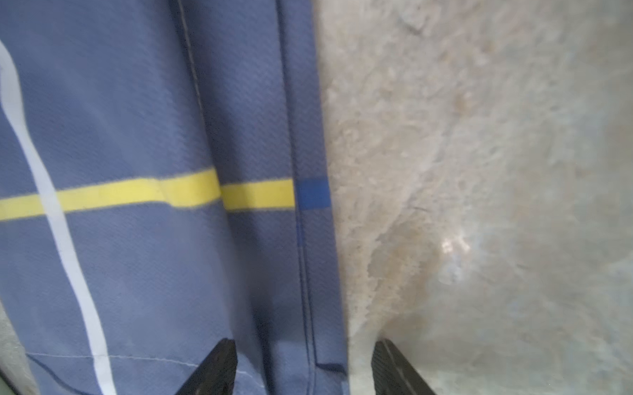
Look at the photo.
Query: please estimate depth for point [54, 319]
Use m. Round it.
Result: 0.11 meters
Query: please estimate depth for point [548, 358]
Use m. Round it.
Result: 0.08 meters
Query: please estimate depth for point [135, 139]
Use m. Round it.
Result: 0.08 meters
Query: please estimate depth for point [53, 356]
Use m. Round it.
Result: 0.12 meters
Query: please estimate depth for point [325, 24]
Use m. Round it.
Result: 0.07 meters
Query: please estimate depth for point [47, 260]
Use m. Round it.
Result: 0.10 meters
